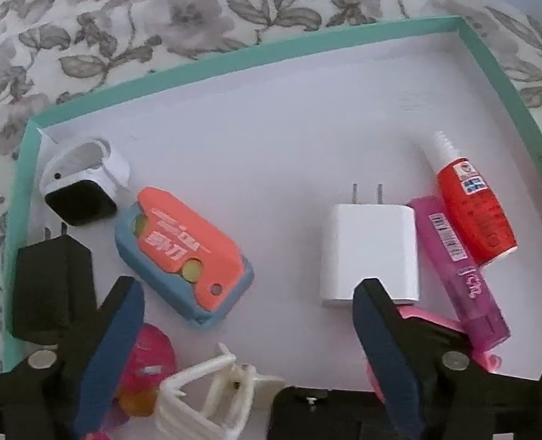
- point x=425, y=363 distance from lens: 3.0 inches
- how much farther point x=436, y=232 is than point x=132, y=307: 2.7 inches
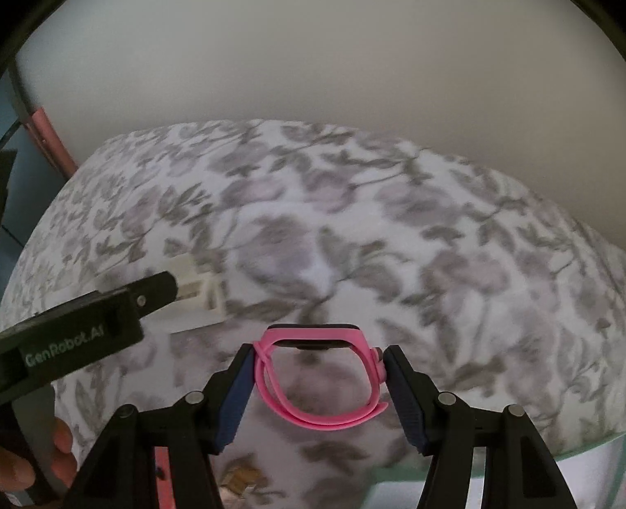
- point x=481, y=201 distance from lens: 8.1 inches
- how much farther point x=331, y=68 is than point x=257, y=299: 3.2 inches
